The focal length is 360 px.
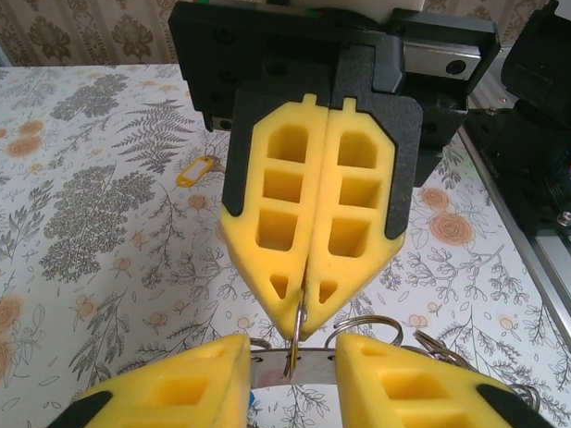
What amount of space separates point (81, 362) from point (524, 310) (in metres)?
0.340

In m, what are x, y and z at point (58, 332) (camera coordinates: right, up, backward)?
(-0.176, -0.092, -0.277)

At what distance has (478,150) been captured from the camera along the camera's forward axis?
0.412m

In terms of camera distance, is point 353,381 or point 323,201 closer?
point 353,381

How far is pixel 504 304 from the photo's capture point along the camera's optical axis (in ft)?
0.931

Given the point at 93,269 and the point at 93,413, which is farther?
the point at 93,269

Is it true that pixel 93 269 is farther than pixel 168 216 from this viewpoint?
No

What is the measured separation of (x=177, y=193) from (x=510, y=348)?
1.069 ft

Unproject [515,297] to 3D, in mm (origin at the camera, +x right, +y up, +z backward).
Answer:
(186, -67, -288)

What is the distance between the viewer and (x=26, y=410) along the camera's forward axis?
0.788 ft

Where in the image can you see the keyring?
(368, 321)

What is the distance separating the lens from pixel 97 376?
0.254 metres

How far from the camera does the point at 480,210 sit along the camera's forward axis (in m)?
0.353

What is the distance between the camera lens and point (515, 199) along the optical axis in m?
0.350

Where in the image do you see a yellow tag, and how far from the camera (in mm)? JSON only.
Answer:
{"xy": [198, 171], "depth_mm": 400}

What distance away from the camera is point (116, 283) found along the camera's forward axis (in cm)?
30.6

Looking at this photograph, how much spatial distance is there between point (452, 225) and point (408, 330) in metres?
0.123

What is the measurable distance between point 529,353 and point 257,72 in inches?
10.84

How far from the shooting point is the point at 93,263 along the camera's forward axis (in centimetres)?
32.0
